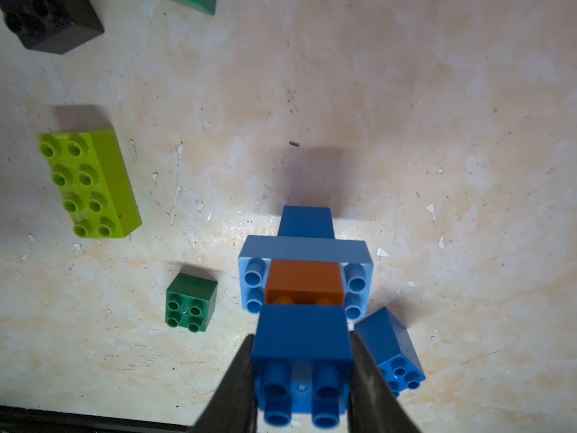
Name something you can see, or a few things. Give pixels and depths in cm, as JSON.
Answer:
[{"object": "blue base brick", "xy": [305, 221], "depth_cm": 15.0}, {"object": "blue square brick", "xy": [302, 337], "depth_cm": 8.1}, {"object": "orange-brown brick", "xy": [304, 279], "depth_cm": 10.2}]

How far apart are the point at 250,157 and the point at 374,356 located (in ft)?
0.508

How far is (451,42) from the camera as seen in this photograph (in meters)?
0.120

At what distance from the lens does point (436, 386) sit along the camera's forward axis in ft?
0.744

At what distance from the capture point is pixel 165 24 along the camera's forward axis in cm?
13.0

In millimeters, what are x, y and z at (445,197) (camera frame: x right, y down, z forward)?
(103, -12, 153)

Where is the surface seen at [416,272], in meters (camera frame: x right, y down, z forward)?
(0.096, 0.039, 0.179)

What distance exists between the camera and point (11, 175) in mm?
177

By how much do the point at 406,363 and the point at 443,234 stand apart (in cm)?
8.6

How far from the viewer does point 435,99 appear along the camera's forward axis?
5.17 inches

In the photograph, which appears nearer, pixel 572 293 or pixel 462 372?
pixel 572 293

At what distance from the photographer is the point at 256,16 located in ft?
0.409

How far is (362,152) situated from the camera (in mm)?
147

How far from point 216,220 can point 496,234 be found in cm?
19.5

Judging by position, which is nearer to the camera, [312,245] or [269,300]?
[269,300]

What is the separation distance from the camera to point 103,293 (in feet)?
0.707

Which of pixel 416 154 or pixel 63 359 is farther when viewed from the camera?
pixel 63 359

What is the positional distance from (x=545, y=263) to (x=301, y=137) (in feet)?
0.633
